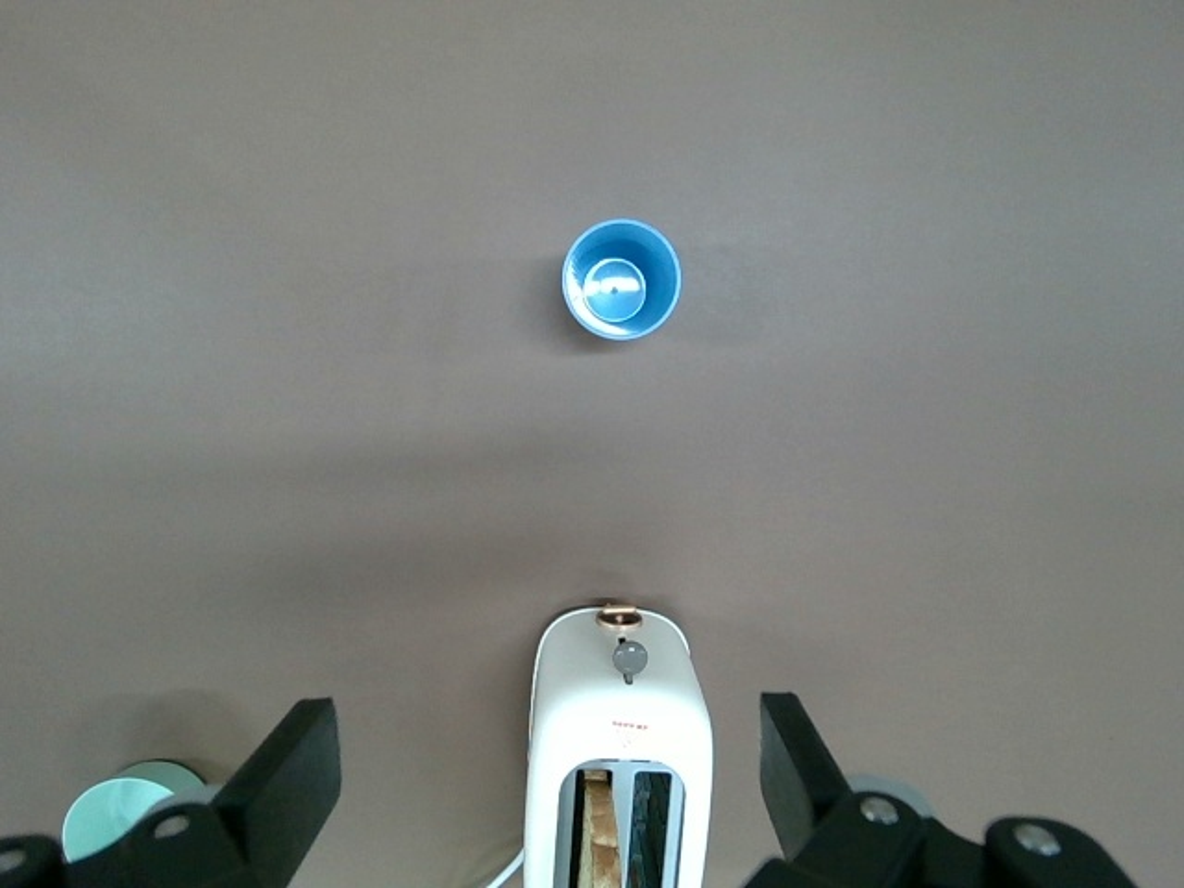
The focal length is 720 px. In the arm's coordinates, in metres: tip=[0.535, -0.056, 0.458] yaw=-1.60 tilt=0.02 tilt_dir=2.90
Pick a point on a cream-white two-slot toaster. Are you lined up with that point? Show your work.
Cream-white two-slot toaster: at (620, 750)
Where the gripper would land: (580, 445)
Offset right in the picture ≈ 0.027 m
Offset up in the picture ≈ -0.190 m
Picture right, in the arm's axes = (cos(yaw), sin(yaw)) = (cos(-1.60), sin(-1.60)) = (-0.029, -1.000)
Picture up, in the arm's axes = (-sin(yaw), cos(yaw)) = (1.000, -0.029)
Move = offset right × picture right + offset up × picture up = 0.027 × (-0.029, -1.000) + (-0.190) × (1.000, -0.029) = (-0.191, -0.021) m
Target = tip + move = (0.535, -0.056) + (-0.191, -0.021) = (0.344, -0.077) m
Length of the move = √((-0.191)² + (-0.021)²) = 0.192 m
Lined up (within 0.02 m)? 0.192 ≥ 0.02, so no
